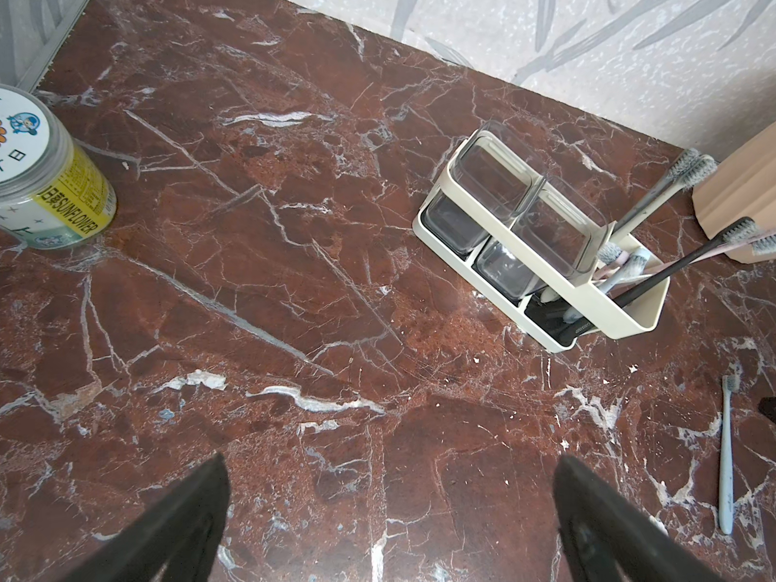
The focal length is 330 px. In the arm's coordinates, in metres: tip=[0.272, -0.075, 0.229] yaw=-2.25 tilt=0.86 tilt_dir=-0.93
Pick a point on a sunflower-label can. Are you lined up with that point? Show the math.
Sunflower-label can: pixel (8, 166)
Spot straight below the gripper: (320, 437)
Gap right in the image ≈ -0.221 m
Gap up in the image ≈ 0.161 m
Image right, in the arm's axes = (cos(yaw), sin(yaw)) = (cos(-2.25), sin(-2.25)) = (-0.628, -0.778)
Image up, in the arm's axes = (-sin(yaw), cos(yaw)) = (0.778, -0.628)
Move = gap right × image right + gap up × image up = -0.221 × (-0.628, -0.778) + 0.161 × (0.778, -0.628) = (0.264, 0.071) m
Target = tip + move = (0.272, -0.075) + (0.264, 0.071) = (0.536, -0.004) m
Length of the move = √(0.264² + 0.071²) = 0.273 m
Lined up (within 0.02 m)? 0.273 ≥ 0.02, so no
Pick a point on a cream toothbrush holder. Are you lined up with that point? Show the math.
Cream toothbrush holder: pixel (620, 322)
Spot straight below the gripper: (320, 437)
Gap right in the image ≈ 0.246 m
Gap up in the image ≈ 0.090 m
Image right, in the arm's axes = (cos(yaw), sin(yaw)) = (cos(-2.25), sin(-2.25)) = (-0.628, -0.778)
Image up, in the arm's axes = (-sin(yaw), cos(yaw)) = (0.778, -0.628)
Move = gap right × image right + gap up × image up = 0.246 × (-0.628, -0.778) + 0.090 × (0.778, -0.628) = (-0.084, -0.248) m
Target = tip + move = (0.272, -0.075) + (-0.084, -0.248) = (0.188, -0.323) m
Length of the move = √((-0.084)² + (-0.248)²) = 0.262 m
Lined up (within 0.02 m)? 0.262 ≥ 0.02, so no
